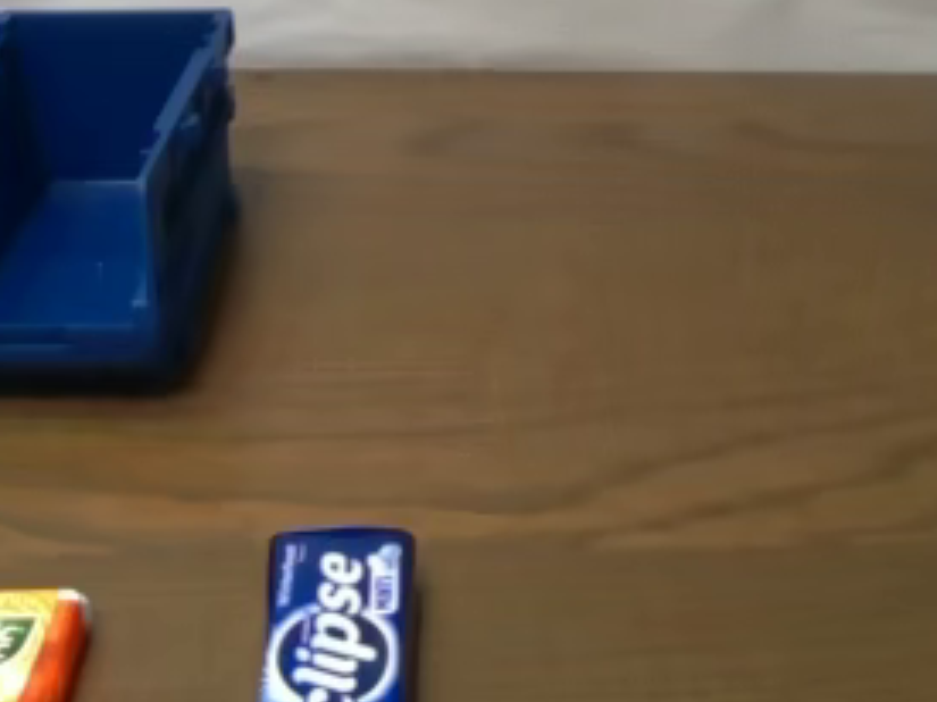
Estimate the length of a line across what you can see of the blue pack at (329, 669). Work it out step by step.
Physical size ≈ 3.5 cm
Opposite edges: (264, 669), (410, 669)
Size in the image = 410 - 264 = 146 px
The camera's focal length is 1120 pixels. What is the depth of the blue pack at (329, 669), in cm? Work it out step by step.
Depth = focal length · physical size / size in the image = 1120 · 3.5 / 146 = 26.8 cm
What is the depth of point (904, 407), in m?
0.382
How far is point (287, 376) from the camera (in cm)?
39.3
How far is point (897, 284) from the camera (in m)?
0.448
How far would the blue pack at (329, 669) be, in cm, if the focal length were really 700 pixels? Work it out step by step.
Depth = focal length · physical size / size in the image = 700 · 3.5 / 146 = 16.8 cm
